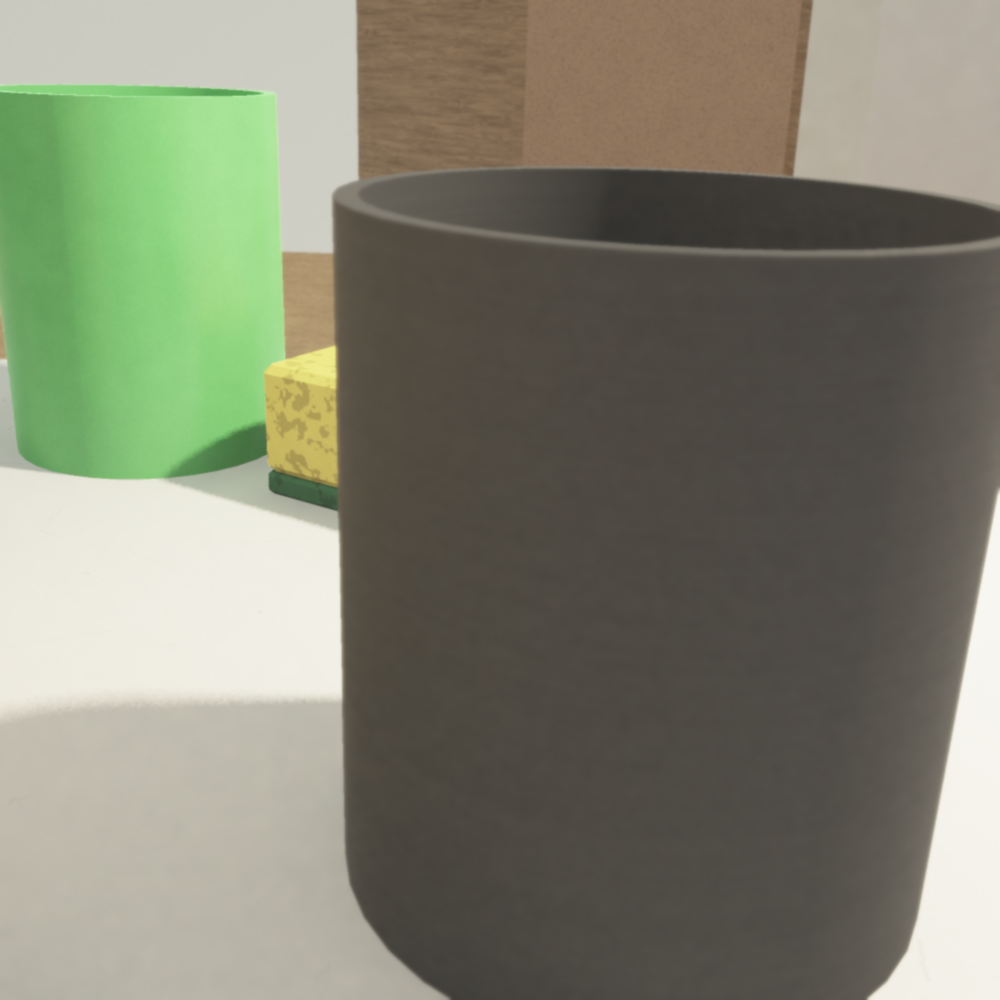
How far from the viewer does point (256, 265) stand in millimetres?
324

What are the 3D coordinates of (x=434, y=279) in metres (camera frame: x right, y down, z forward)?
(-0.007, -0.022, 0.120)

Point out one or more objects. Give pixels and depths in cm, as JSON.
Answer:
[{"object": "mug", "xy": [656, 570], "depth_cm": 11.9}]

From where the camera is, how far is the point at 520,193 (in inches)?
7.13

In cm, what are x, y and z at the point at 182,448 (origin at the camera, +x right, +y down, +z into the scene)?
(-8.6, -1.4, 32.2)

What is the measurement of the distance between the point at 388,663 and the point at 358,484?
2.2cm

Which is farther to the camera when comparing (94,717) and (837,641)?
(94,717)

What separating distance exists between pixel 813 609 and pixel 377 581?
0.050 metres

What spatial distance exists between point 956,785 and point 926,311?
0.111 meters

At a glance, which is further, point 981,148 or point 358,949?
point 981,148

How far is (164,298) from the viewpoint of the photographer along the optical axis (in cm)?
30.7

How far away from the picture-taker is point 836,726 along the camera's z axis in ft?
0.424

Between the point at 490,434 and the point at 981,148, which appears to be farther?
the point at 981,148

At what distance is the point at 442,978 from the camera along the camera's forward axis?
5.87 inches

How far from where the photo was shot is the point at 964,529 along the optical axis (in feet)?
0.429

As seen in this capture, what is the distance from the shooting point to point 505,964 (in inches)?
5.60

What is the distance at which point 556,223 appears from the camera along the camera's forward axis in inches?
7.29

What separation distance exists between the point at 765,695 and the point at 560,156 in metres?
1.277
